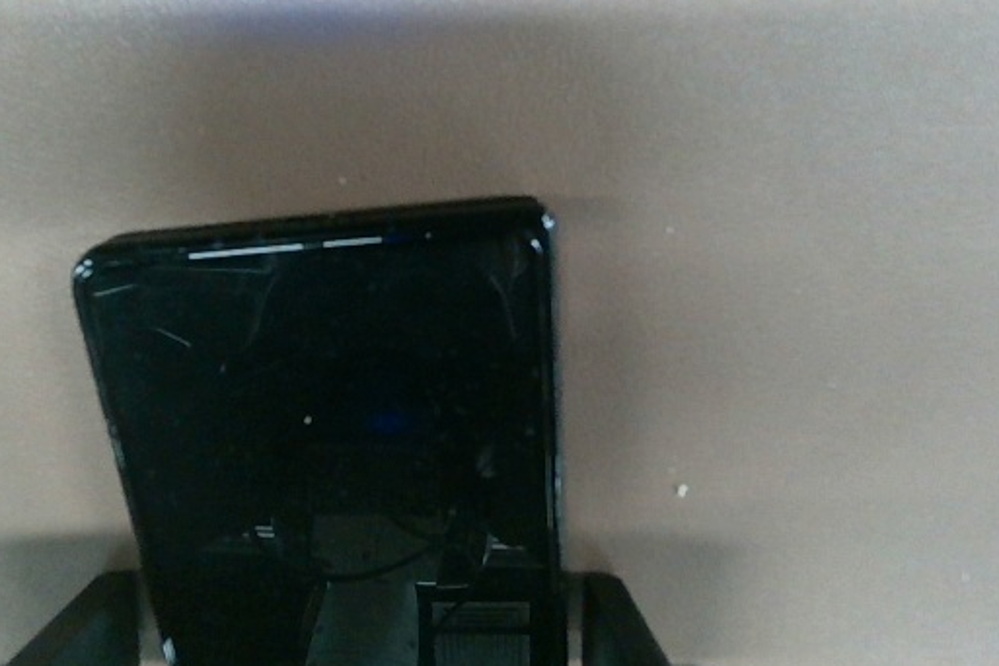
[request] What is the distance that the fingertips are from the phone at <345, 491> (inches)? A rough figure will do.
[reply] 2 inches.
